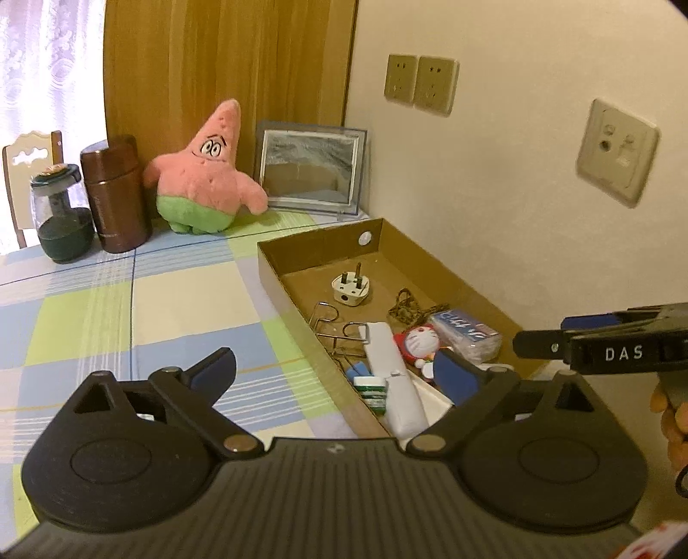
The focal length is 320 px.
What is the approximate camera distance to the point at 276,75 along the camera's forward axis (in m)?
0.54

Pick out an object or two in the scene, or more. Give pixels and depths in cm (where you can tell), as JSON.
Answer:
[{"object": "glass jar", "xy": [60, 215]}, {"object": "long white case", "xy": [395, 378], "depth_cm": 31.0}, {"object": "brown flask", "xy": [116, 194], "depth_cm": 43.6}, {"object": "pink star plush", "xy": [207, 172], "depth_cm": 48.3}, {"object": "tissue packet", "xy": [467, 336], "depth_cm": 32.7}, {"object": "open cardboard box", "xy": [318, 241], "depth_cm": 47.1}]

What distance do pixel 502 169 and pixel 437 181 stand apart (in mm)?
126

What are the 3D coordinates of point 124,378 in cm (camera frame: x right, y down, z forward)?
(-24.0, 12.0, 29.5)

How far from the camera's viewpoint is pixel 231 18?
1.416 ft

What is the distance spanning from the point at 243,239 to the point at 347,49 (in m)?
0.46

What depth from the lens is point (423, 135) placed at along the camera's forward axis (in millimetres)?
476

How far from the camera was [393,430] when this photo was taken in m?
0.27

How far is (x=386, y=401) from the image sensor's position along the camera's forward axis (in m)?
0.29

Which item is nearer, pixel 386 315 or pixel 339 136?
pixel 386 315

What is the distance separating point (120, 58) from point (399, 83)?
0.51 meters

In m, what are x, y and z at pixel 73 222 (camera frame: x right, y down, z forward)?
(-0.469, -0.090, 0.431)

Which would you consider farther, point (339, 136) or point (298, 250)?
point (339, 136)

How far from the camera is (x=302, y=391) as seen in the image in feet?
1.05

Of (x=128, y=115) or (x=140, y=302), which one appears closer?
(x=140, y=302)

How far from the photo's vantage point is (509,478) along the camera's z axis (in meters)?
0.04

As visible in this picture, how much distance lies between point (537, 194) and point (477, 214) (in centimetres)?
10.4

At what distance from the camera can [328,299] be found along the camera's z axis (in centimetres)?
43.6
